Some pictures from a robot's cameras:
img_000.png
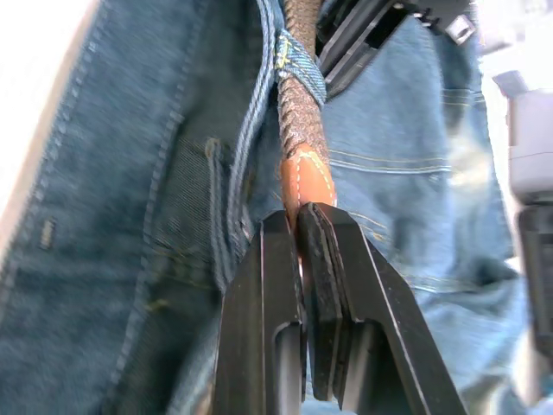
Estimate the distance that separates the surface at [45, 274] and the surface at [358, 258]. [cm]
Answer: 12.0 centimetres
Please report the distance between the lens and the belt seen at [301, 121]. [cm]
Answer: 10.6 centimetres
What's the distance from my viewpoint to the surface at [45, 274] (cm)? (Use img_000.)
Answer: 12.7 centimetres
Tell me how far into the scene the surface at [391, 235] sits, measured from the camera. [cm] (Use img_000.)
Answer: 22.7 centimetres
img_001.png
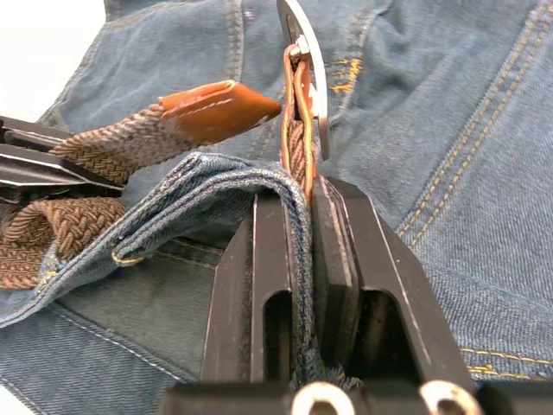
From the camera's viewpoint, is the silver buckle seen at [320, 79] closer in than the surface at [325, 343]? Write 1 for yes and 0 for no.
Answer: 0
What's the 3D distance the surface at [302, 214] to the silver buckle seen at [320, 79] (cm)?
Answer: 4.6 centimetres
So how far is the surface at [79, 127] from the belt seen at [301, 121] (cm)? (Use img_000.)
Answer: 9.9 centimetres
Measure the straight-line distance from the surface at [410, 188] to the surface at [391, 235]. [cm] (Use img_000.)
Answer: 3.6 centimetres
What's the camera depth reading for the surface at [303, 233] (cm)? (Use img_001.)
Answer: 7.0 centimetres
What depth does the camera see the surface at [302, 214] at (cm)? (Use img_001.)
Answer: 7.2 centimetres
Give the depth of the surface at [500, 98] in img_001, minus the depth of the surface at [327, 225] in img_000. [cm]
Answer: 7.5 centimetres
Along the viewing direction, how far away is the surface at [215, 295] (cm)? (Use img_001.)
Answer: 6.0 centimetres
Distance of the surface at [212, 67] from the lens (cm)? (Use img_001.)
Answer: 20.5 centimetres
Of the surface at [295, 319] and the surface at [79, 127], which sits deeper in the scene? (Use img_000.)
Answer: the surface at [79, 127]
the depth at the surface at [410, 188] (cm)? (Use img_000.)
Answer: 23.3 centimetres
